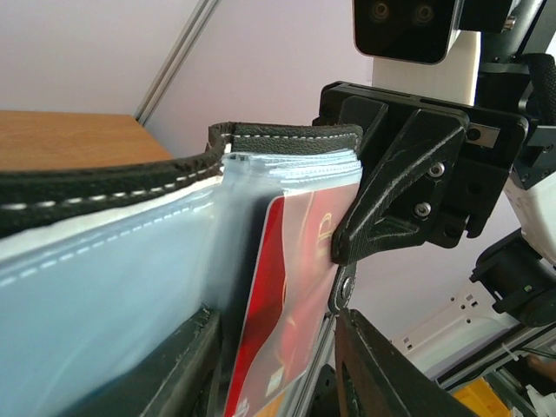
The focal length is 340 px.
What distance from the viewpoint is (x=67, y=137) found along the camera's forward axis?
0.663 m

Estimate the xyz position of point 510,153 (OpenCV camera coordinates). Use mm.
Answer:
(107, -24, 153)

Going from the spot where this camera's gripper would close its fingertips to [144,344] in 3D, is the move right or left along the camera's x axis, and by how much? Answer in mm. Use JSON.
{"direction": "left", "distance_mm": 27}

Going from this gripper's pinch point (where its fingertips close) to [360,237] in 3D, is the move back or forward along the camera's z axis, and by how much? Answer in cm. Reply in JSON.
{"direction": "forward", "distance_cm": 2.4}

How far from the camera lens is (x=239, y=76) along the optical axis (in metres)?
0.810

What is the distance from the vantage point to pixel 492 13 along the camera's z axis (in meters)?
0.128

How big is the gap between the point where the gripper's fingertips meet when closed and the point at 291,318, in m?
0.013

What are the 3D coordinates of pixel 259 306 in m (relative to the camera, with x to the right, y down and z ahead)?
(-0.004, 0.026, 0.089)

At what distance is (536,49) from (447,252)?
2.009 ft

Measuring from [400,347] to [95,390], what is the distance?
0.499 metres

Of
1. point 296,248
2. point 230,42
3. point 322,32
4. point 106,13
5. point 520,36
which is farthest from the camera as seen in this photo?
point 230,42

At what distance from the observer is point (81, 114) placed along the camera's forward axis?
748mm

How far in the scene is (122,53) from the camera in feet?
2.365

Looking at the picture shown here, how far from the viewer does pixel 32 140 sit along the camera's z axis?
59.8 cm

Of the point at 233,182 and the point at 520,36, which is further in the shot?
the point at 520,36

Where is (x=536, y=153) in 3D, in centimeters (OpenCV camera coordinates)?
(17.9, -3.6, 23.1)

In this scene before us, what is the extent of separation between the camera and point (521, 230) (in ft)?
1.286

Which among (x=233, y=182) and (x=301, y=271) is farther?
(x=301, y=271)

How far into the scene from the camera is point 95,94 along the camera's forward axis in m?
0.747

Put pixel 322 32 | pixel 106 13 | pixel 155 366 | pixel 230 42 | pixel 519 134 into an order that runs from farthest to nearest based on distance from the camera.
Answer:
pixel 230 42 > pixel 322 32 > pixel 106 13 > pixel 519 134 > pixel 155 366

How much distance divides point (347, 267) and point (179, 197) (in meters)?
0.089

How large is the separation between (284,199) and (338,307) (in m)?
0.073

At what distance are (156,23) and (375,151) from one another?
2.455ft

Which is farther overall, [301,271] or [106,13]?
[106,13]

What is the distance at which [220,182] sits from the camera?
2.96 inches

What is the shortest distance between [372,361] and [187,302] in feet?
0.136

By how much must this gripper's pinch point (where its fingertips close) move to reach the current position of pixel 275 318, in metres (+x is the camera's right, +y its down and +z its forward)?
(0.000, -0.001, 0.004)
